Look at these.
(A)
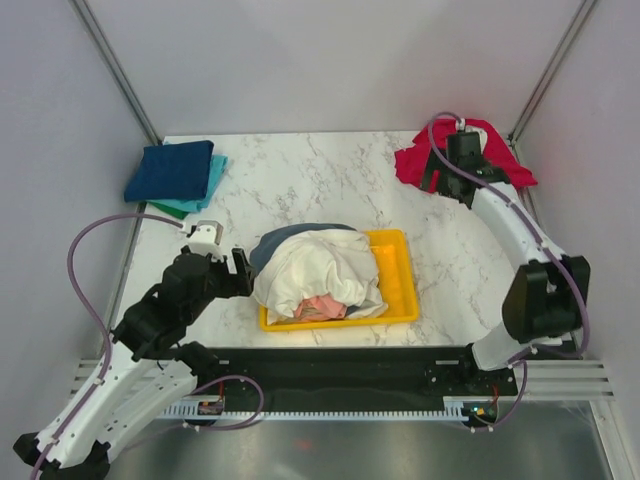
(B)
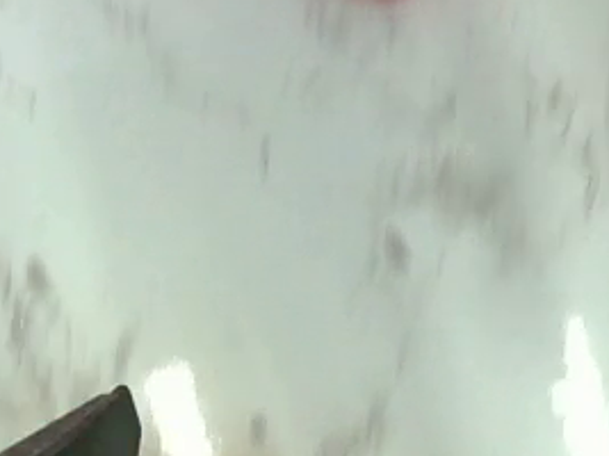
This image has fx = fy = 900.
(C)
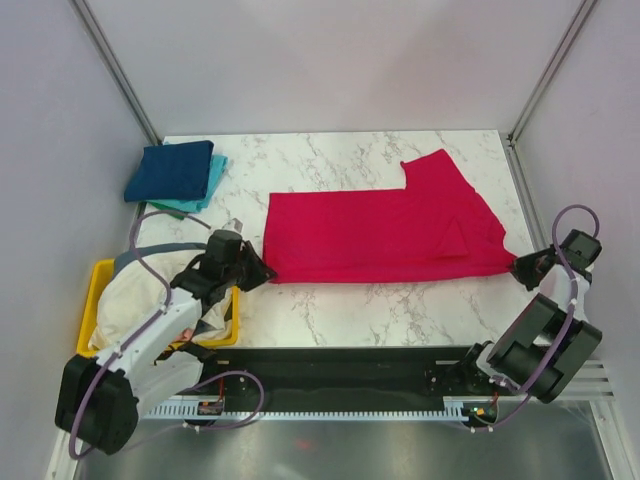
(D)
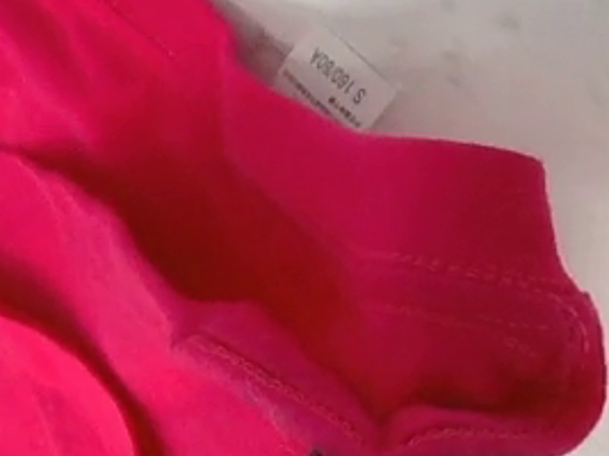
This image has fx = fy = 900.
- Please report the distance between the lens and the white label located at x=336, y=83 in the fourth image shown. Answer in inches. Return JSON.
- {"result_in": 7.6}
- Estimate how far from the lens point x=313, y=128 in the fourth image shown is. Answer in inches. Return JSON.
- {"result_in": 7.2}
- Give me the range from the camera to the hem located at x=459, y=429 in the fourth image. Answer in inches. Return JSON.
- {"result_in": 4.8}
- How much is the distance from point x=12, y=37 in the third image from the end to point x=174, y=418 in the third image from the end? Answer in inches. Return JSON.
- {"result_in": 5.7}
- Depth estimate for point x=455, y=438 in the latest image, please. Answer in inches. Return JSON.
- {"result_in": 4.7}
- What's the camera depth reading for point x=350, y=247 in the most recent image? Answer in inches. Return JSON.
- {"result_in": 6.6}
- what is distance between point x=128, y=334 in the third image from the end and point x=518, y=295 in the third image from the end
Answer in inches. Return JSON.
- {"result_in": 5.4}
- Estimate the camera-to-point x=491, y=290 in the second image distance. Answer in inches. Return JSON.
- {"result_in": 11.8}
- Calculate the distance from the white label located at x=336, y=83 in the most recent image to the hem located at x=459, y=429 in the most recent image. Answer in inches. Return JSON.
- {"result_in": 3.7}
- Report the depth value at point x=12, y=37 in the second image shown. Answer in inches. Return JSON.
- {"result_in": 13.0}
